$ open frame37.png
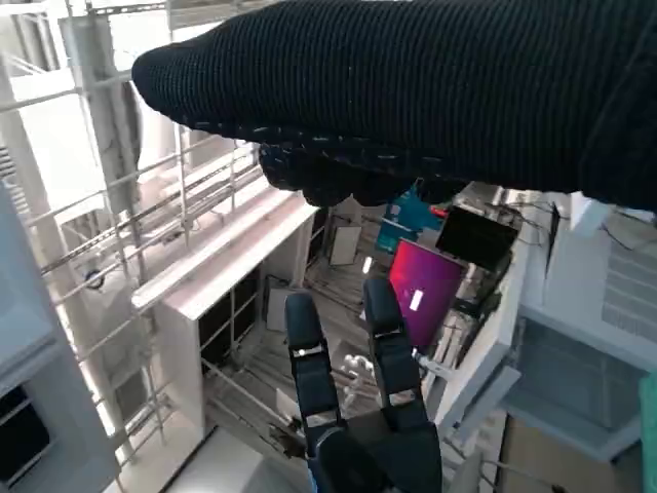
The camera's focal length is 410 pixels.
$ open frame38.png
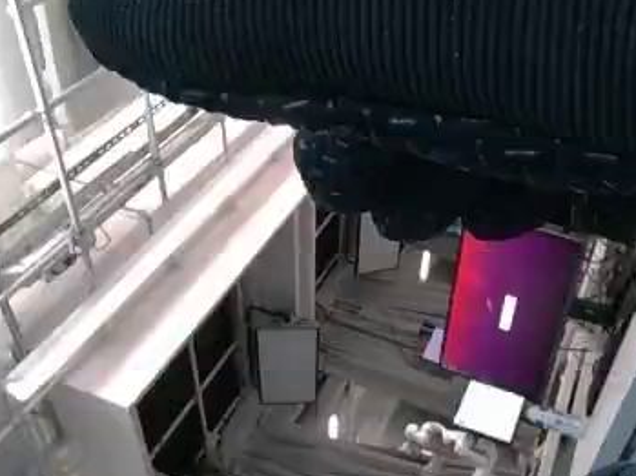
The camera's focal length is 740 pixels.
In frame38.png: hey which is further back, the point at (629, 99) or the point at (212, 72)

The point at (212, 72) lies farther out.

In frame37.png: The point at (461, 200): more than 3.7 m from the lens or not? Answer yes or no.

No

